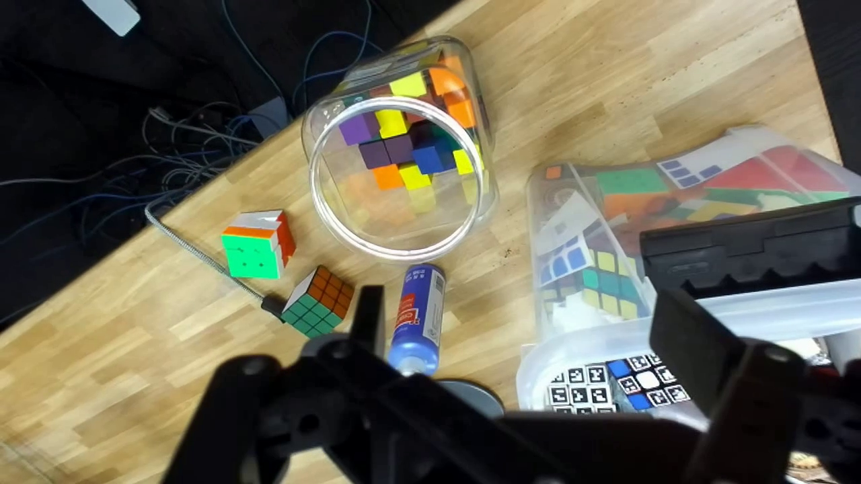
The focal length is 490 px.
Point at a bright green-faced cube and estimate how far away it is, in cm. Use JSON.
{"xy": [252, 257], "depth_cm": 53.9}
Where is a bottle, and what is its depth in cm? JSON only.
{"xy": [414, 351], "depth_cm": 47.2}
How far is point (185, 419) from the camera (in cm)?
80.1
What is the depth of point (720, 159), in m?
0.454
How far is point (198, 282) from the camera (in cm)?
64.1
